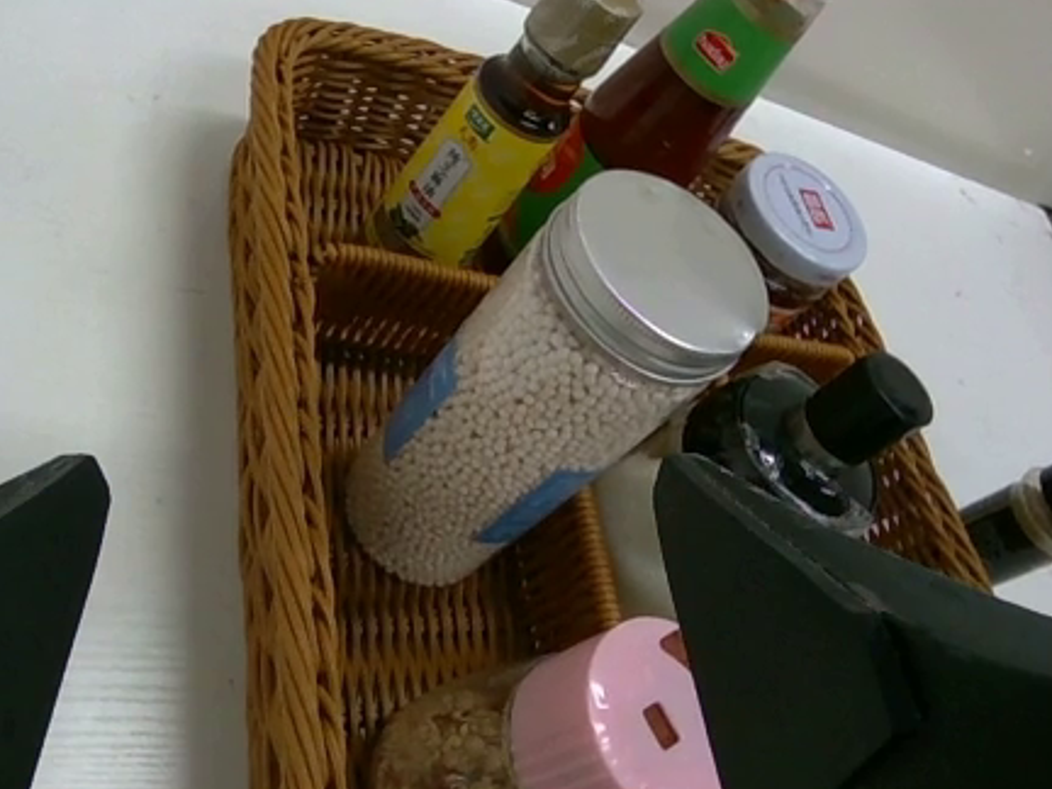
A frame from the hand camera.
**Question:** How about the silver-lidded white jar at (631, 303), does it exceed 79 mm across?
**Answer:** no

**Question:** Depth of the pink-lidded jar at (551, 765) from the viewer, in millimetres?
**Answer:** 212 mm

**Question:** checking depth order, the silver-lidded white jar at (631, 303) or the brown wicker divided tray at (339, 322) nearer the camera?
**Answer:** the silver-lidded white jar

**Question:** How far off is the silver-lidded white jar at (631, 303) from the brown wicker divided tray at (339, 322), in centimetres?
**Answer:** 15.6 cm

